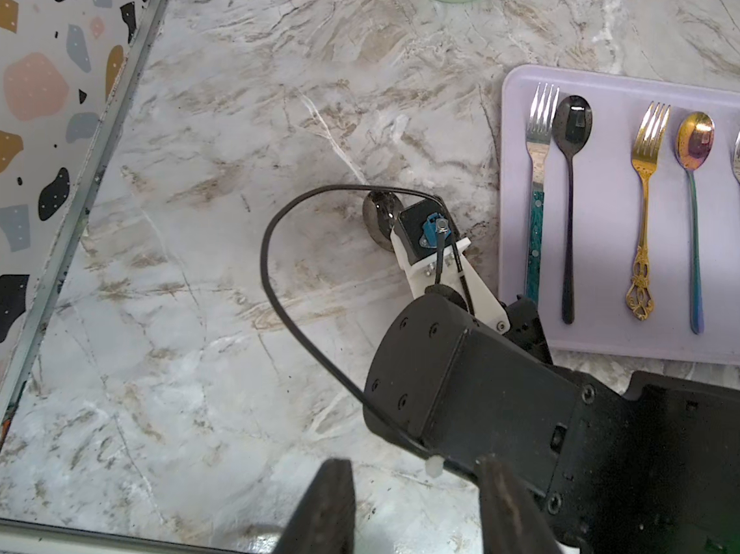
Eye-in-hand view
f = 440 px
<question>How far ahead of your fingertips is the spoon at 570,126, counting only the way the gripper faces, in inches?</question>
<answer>~13.9 in</answer>
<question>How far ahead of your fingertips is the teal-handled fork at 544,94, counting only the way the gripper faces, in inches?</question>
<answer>~15.4 in</answer>
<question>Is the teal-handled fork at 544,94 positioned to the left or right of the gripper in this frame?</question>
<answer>right</answer>
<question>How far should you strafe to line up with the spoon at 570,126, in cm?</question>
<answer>14.1 cm to the right</answer>
